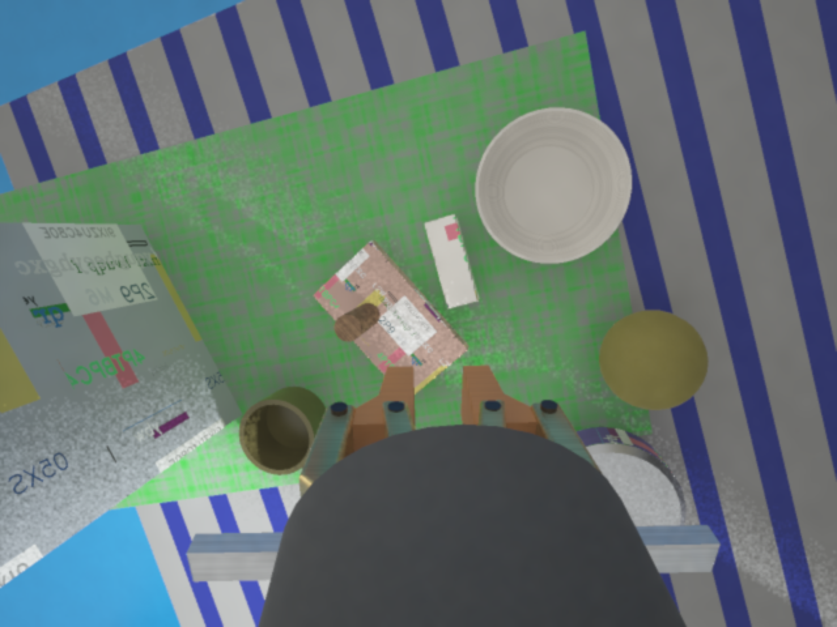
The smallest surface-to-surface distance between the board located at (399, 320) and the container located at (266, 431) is 2.0 in.
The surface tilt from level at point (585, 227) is 55 degrees.
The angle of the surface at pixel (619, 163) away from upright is 22 degrees.
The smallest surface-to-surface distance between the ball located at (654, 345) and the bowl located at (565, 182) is 1.7 in.
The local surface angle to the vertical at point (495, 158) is 27 degrees.
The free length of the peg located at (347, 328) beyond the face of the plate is 1.9 in.
